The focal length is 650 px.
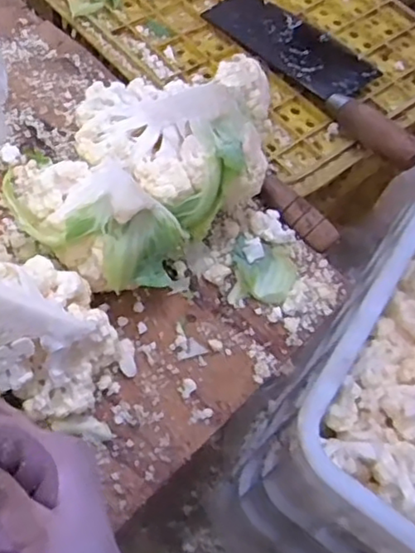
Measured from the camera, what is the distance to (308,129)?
64.1cm

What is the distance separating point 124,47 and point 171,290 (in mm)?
284

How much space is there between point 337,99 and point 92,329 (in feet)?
1.19

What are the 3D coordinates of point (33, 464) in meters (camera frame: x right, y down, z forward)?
(-0.074, 0.079, 0.274)

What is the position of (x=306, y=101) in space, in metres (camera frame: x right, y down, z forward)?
(0.097, -0.176, 0.654)

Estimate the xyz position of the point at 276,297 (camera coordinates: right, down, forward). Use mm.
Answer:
(51, 15, 526)

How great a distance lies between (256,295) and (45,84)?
11.01 inches

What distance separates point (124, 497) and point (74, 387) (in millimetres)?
78

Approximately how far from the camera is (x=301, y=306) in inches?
20.91

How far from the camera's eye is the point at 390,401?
0.55 meters

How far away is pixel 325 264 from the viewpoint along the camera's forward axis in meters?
0.56

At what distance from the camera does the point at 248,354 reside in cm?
50.9

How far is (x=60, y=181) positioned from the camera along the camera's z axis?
0.47 m

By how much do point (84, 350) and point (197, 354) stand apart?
100 mm

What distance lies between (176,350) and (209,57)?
0.33 metres

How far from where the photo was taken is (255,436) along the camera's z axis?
783mm

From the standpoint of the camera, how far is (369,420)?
0.57 m

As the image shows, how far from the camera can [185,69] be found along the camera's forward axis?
655mm
